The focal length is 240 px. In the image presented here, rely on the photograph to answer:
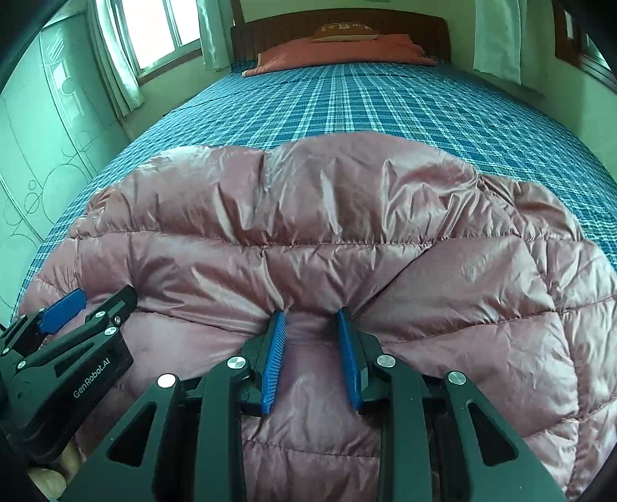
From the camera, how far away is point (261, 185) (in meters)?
0.155

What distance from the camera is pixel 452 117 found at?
315mm

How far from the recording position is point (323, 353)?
4.48 inches

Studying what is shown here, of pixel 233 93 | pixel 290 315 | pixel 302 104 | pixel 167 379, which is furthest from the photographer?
pixel 233 93

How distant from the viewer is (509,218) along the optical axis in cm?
13.0

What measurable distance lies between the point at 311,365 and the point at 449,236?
10.8 cm

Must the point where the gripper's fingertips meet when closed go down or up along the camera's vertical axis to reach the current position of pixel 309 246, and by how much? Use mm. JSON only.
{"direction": "up", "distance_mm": 44}

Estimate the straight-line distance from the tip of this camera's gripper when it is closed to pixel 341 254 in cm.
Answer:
4.2

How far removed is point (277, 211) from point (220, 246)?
0.041 meters

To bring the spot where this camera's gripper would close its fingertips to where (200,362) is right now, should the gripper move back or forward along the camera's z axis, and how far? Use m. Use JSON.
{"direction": "back", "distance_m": 0.025}

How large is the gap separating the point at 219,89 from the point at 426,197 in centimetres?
108.6

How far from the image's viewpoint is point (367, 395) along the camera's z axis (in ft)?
0.216

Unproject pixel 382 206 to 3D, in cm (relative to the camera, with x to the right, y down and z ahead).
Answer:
(4.0, -3.0, 12.9)

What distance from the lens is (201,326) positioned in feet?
0.401

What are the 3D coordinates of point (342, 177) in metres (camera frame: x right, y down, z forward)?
(0.019, -0.051, 0.142)

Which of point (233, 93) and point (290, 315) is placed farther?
point (233, 93)

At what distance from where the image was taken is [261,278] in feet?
0.419

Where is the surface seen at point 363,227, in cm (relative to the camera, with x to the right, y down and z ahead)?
(2.9, -1.8, 12.9)

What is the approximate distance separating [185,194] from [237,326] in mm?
103

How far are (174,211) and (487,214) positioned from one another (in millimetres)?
223

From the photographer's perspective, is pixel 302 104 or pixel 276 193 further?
pixel 302 104

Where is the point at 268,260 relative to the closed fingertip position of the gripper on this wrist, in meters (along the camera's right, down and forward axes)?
(-0.026, -0.036, 0.001)

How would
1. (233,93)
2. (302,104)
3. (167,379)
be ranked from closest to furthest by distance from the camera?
(167,379) → (302,104) → (233,93)

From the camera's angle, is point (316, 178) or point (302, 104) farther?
point (302, 104)

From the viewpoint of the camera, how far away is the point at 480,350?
0.286 ft

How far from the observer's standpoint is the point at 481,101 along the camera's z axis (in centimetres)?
38.9

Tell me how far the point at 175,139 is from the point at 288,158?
0.448m
